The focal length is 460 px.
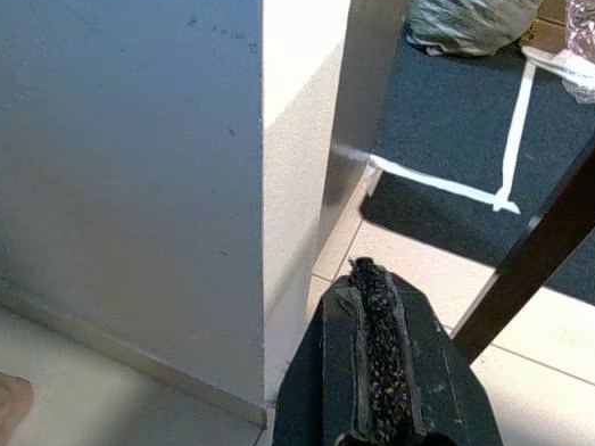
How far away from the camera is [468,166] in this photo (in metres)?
1.060

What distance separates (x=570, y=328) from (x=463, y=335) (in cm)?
37.0

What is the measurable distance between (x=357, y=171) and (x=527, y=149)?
47.9 cm

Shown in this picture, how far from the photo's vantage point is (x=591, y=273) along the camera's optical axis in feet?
2.952

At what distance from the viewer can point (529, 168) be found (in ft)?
3.486

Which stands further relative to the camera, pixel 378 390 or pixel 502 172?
pixel 502 172

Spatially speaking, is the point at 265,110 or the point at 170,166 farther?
the point at 170,166

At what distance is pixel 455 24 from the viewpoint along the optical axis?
3.955 feet

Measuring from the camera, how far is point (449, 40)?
124.4cm

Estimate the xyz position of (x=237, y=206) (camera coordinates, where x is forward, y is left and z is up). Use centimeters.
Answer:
(35.5, 4.6, 1.2)

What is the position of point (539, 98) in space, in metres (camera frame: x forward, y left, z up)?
(1.215, -0.656, 0.337)

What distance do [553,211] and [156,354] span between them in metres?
0.566

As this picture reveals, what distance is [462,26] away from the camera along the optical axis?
1.209 metres

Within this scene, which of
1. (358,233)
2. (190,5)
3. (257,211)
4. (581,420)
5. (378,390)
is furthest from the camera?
(358,233)

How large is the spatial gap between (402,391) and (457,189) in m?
1.014

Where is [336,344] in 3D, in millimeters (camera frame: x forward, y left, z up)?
(77, -7, -21)

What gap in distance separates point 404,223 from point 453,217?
0.110m

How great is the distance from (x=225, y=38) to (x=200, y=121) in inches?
2.68

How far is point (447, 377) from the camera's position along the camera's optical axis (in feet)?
0.235

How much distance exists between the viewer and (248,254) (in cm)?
39.5

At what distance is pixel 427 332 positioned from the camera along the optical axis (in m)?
0.078

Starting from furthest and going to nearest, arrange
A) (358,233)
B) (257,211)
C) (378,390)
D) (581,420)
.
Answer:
(358,233) → (581,420) → (257,211) → (378,390)
